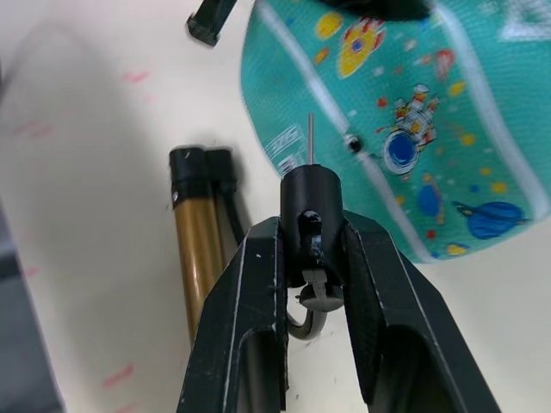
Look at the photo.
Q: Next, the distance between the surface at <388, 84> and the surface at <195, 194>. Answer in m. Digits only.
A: 0.133
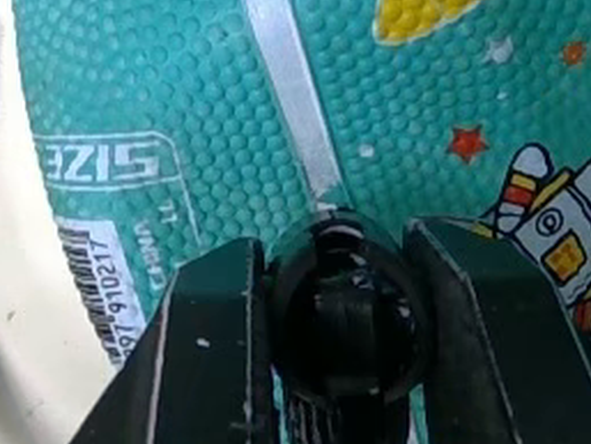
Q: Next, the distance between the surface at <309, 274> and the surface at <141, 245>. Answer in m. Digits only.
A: 0.032
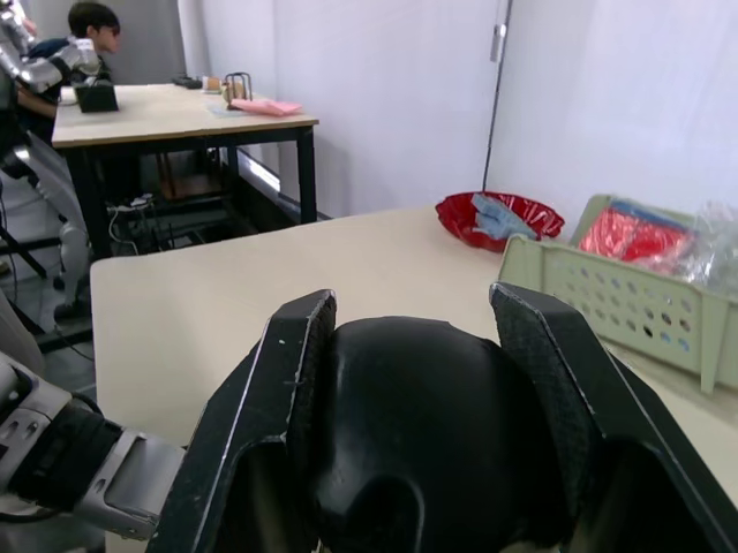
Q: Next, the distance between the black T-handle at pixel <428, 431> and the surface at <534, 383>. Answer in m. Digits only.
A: 0.022
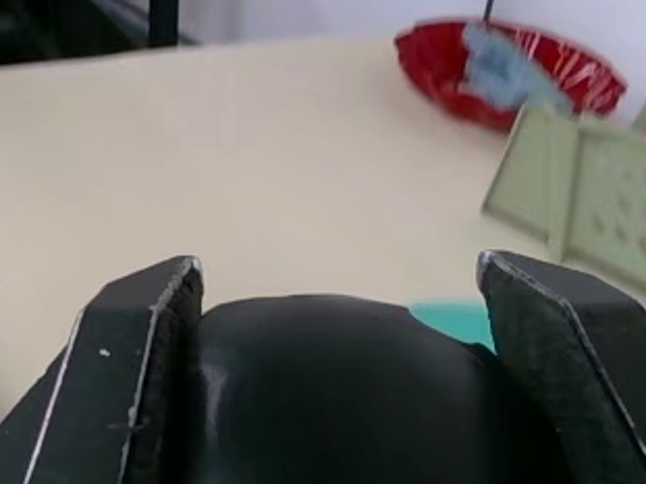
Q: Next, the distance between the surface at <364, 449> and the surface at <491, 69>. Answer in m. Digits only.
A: 0.810
